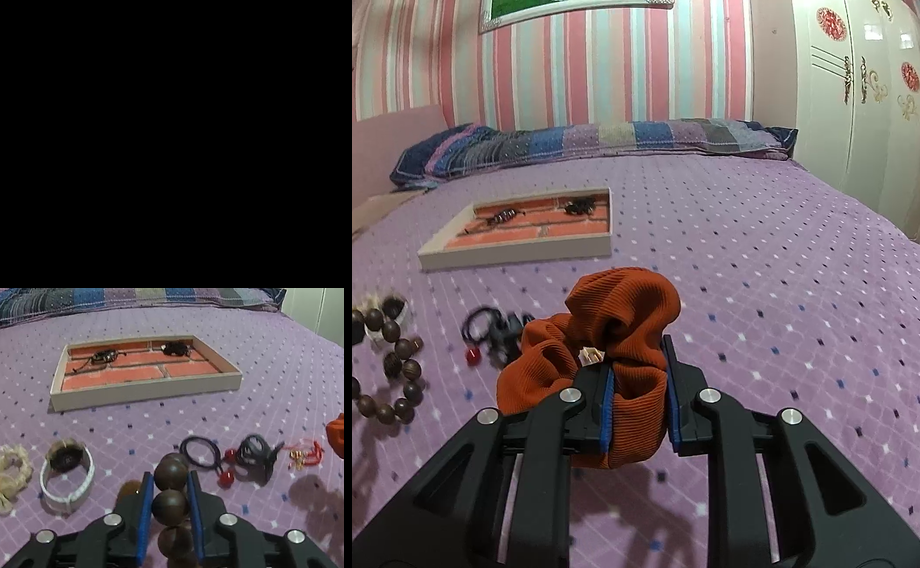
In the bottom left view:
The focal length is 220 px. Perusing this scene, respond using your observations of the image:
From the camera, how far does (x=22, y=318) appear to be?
0.884 meters

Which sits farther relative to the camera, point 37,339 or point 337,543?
point 37,339

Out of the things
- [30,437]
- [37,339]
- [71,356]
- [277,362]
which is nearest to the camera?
[30,437]

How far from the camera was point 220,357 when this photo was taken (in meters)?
0.451

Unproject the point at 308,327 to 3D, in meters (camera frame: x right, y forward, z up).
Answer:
(1.034, 1.337, 0.745)

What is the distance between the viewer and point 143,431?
0.295 metres

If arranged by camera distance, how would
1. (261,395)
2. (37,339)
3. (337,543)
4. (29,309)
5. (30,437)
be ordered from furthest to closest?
(29,309) → (37,339) → (261,395) → (30,437) → (337,543)

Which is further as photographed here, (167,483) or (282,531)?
(282,531)

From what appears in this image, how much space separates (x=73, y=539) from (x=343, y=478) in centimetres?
31.7

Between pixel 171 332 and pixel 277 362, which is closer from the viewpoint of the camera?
pixel 277 362

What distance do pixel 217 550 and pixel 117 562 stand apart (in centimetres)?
3.2

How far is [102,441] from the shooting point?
277 mm

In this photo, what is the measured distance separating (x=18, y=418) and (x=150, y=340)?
1.203 ft

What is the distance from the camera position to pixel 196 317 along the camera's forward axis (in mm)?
871

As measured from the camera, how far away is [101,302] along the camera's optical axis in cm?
97.2

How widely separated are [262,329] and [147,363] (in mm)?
587

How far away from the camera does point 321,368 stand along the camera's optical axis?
1.767 feet

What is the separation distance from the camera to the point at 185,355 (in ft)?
1.703

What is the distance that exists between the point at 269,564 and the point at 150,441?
231 millimetres

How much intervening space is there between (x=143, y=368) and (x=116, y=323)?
420mm

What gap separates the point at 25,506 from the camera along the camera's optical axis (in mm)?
190

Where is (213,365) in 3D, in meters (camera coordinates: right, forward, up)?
(0.094, 0.486, 0.141)

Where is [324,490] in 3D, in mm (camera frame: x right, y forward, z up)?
(187, 222, -78)
